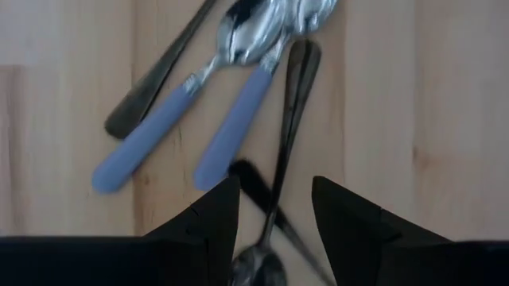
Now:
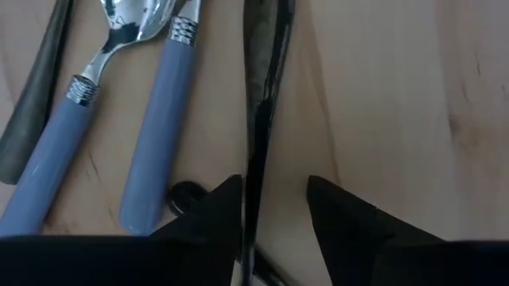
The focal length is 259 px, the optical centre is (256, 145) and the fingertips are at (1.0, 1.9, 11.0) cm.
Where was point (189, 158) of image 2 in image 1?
[250, 144]
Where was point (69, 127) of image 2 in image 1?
[177, 107]
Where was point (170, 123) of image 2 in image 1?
[246, 119]
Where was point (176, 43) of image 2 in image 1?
[263, 71]
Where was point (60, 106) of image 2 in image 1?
[174, 91]
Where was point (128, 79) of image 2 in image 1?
[221, 86]
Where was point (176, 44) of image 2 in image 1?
[263, 71]
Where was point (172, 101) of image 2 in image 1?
[251, 106]
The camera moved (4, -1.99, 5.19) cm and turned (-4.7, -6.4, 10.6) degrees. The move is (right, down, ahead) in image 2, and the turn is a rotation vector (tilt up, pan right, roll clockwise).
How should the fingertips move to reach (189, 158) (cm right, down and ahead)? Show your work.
Same point in image 1: (250, 144)
Lens distortion: small
Corrected for the turn = (250, 144) rotated by (4.7, 6.4, -10.6) degrees = (277, 121)
Shift in x = 277 - 189 = 88 px
Pixels from centre = 277 - 256 = 21 px
Depth = (focal length · move right - pixels from centre · move ahead) / shift = (259 · 4 - 21 · 5.19) / 88 = (1036 - 108.99) / 88 = 927.01 / 88 = 10.5 cm
Right of the camera = (x - centre x) · depth / focal length = (189 - 256) · 10.5 / 259 = -2.7 cm
Down from the camera = (y - centre y) · depth / focal length = (158 - 145) · 10.5 / 259 = 0.5 cm
From the fingertips = (right, down, depth) - fingertips = (-2.7, 0.5, 10.5) - (1.0, 1.9, 11.0) = (-3.7, -1.4, -0.5) cm
If I closed now, would that point be between the fingertips? maybe
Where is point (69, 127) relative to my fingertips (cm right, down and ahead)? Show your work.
Same point in image 1: (177, 107)
Lens distortion: small
Corrected for the turn = (177, 107) rotated by (4.7, 6.4, -10.6) degrees = (199, 99)
Shift in x = 199 - 69 = 130 px
Pixels from centre = 199 - 256 = -57 px
Depth = (focal length · move right - pixels from centre · move ahead) / shift = (259 · 4 - (-57) · 5.19) / 130 = (1036 - (-295.83)) / 130 = 1331.83 / 130 = 10.2 cm
Right of the camera = (x - centre x) · depth / focal length = (69 - 256) · 10.2 / 259 = -7.4 cm
Down from the camera = (y - centre y) · depth / focal length = (127 - 145) · 10.2 / 259 = -0.7 cm
From the fingertips = (right, down, depth) - fingertips = (-7.4, -0.7, 10.2) - (1.0, 1.9, 11.0) = (-8.4, -2.6, -0.8) cm
If I closed now, would that point be between the fingertips? no
